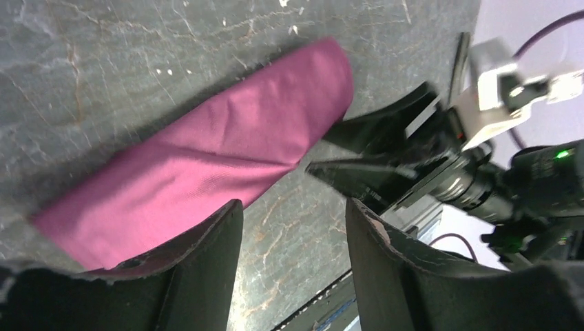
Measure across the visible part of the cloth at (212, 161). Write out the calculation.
Actual span ≈ 26.8 cm
Opposite edges: (66, 252), (351, 76)
Span in the image = √((351 − 66)² + (252 − 76)²) = 335 px
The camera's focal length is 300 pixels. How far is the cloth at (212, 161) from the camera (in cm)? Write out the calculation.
Distance = focal length × actual span ÷ span in the image = 300 × 26.8 ÷ 335 = 24.0 cm
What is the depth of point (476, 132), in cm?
22.3
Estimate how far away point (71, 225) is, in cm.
16.4
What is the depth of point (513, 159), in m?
0.259
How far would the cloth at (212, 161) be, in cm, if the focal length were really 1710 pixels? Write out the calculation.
Distance = focal length × actual span ÷ span in the image = 1710 × 26.8 ÷ 335 = 136.8 cm
